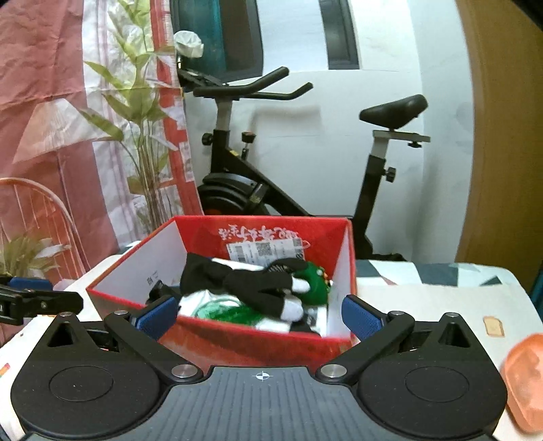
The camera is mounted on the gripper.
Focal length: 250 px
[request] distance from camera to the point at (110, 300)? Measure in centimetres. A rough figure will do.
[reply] 24
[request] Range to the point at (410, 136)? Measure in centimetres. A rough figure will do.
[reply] 67
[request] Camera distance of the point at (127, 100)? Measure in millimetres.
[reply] 566
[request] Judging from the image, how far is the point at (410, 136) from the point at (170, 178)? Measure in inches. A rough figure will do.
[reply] 32
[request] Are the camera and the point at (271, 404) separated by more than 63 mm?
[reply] no
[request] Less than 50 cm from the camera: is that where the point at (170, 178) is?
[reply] no
